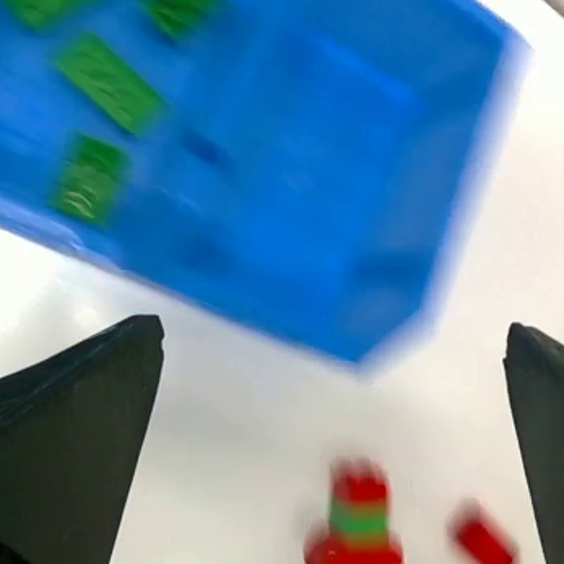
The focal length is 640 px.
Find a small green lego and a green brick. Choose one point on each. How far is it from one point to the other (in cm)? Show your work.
Small green lego: pixel (90, 179), depth ≈ 39.0 cm
Green brick: pixel (90, 65), depth ≈ 39.4 cm
Gap in the image plane ≈ 7.1 cm
Depth gap = 39.4 - 39.0 = 0.4 cm
Straight-line distance = sqrt(gap in the image plane^2 + depth gap^2) = sqrt(7.1^2 + 0.4^2) = 7.1 cm
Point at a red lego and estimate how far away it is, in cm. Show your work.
Location: (473, 529)
Opposite edges: (471, 557), (500, 528)
Span in pixels = sqrt((500 - 471)^2 + (557 - 528)^2) = 41 px
Actual span ≈ 3.1 cm
Distance = focal length * actual span / span in pixels = 640 * 3.1 / 41 = 48.4 cm
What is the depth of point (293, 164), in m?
0.459
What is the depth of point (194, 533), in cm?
41.2
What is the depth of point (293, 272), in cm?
45.3
